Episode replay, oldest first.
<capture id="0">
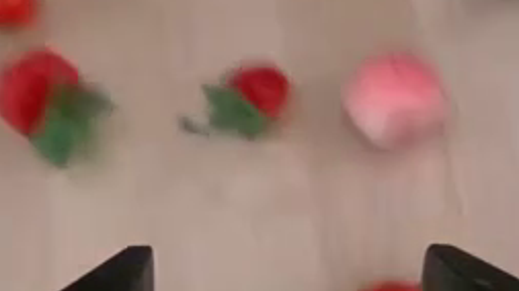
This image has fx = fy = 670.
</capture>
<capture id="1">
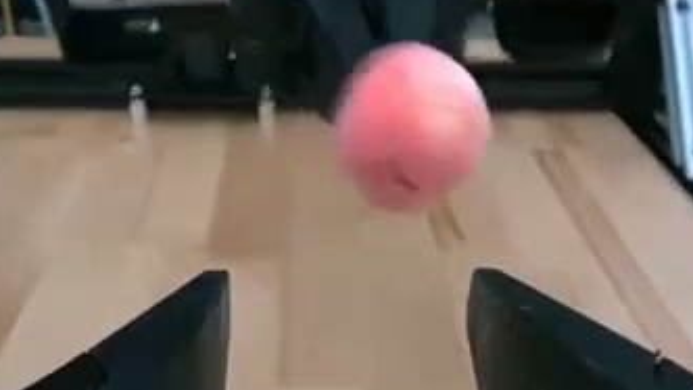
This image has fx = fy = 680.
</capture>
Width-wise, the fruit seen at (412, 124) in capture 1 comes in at 3.1 cm.
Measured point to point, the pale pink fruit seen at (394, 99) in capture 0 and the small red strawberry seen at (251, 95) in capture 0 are 4.6 cm apart.
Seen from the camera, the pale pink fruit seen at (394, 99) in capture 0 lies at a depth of 20.2 cm.
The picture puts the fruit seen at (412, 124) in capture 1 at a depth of 13.0 cm.
